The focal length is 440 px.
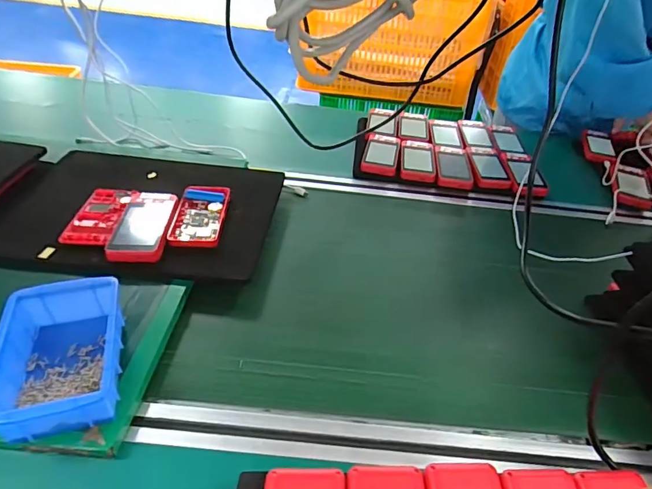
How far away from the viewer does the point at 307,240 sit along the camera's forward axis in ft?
2.212

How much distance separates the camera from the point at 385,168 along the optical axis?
80.5 centimetres

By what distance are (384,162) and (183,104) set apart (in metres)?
0.424

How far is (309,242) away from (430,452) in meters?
0.344

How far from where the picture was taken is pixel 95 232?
602 mm

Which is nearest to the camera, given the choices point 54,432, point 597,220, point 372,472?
point 372,472

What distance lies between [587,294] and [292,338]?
417 mm

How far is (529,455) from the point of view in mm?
422

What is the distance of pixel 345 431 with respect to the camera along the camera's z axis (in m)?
0.441

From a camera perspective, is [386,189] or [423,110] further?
[423,110]

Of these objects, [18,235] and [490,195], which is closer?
[18,235]

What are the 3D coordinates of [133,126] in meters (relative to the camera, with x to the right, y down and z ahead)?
(-0.360, -0.223, 0.865)

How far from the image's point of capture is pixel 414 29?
1631 mm

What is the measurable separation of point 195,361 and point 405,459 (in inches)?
9.79

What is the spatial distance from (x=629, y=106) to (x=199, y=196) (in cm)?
78.4

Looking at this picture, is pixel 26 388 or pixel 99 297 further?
pixel 99 297

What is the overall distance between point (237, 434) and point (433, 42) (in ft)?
5.314

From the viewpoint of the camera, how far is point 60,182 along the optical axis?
0.693 metres

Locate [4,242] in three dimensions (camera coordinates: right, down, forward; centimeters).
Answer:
(-40.1, -0.3, 58.7)

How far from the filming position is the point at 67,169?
2.345 ft

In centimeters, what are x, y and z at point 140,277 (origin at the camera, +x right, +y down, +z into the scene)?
(-22.8, 4.0, 56.8)

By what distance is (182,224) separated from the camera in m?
0.614

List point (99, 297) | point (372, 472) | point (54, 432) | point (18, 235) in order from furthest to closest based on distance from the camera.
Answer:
point (18, 235) > point (99, 297) > point (54, 432) > point (372, 472)
